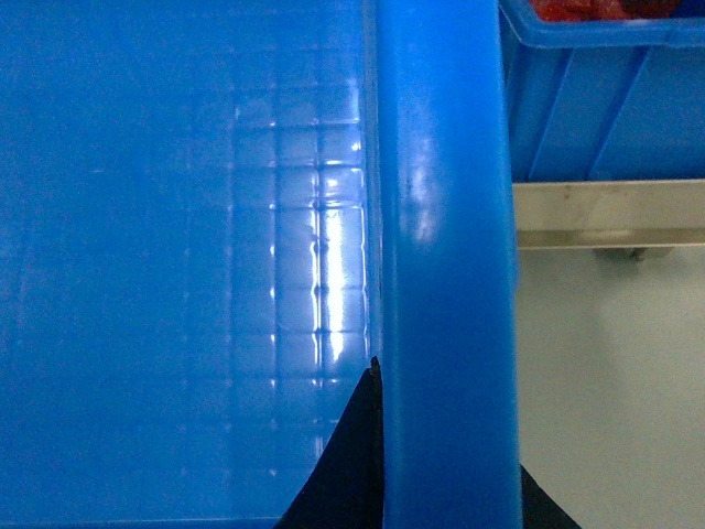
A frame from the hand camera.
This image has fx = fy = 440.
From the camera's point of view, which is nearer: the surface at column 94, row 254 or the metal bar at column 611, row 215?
The surface at column 94, row 254.

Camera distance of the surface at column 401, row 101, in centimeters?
6.5 centimeters, roughly.

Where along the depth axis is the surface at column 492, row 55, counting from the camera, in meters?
About 0.066 meters from the camera.

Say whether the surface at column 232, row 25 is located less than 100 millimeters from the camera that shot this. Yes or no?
No.

